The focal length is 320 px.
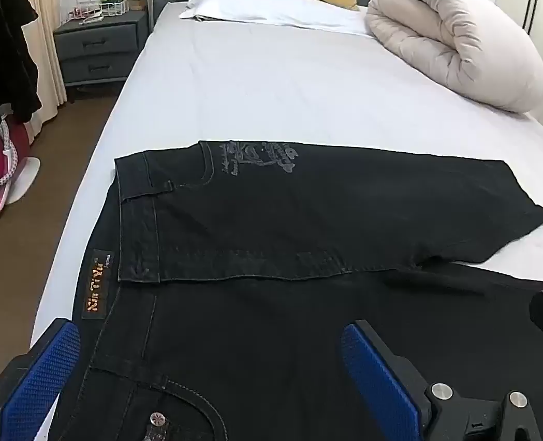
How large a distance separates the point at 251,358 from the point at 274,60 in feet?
2.589

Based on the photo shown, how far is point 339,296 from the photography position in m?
0.292

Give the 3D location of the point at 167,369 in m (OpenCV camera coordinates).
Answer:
(-0.076, 0.115, 0.220)

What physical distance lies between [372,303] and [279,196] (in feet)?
0.530

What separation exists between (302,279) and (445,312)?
16.8 centimetres

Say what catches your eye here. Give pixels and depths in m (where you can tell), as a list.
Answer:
- grey nightstand (101, 47)
- white bed (270, 93): 0.634 m
- rolled beige duvet (463, 31)

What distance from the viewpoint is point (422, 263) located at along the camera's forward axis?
345 mm

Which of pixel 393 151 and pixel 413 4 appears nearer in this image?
pixel 393 151

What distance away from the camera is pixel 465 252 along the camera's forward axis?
37.3 centimetres

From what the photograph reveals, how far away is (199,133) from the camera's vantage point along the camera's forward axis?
483mm

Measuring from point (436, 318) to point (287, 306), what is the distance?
0.535 ft

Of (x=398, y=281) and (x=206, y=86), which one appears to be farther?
(x=206, y=86)

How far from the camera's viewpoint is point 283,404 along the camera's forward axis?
0.719 ft

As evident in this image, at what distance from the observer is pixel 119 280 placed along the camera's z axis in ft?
0.867

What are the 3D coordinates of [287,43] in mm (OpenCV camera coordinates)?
(76, -592, 964)

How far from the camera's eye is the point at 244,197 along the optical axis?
363 mm

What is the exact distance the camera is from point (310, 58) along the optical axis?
87.4cm
